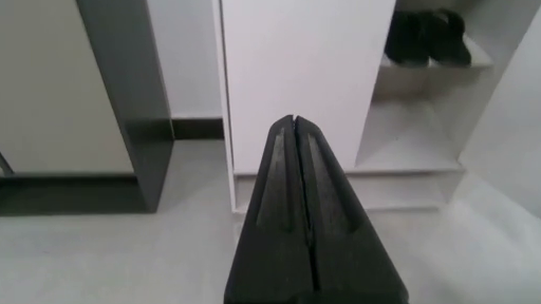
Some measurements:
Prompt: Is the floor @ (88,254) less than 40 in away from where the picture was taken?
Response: Yes.

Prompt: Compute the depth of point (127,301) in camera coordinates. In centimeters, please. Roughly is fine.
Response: 56 cm.

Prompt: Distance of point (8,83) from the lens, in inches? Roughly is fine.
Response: 18 in.

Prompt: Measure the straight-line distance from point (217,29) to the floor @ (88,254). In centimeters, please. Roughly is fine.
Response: 47 cm.

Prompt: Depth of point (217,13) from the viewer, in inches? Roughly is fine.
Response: 17 in.

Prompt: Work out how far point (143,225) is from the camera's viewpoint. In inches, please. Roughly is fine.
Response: 26 in.

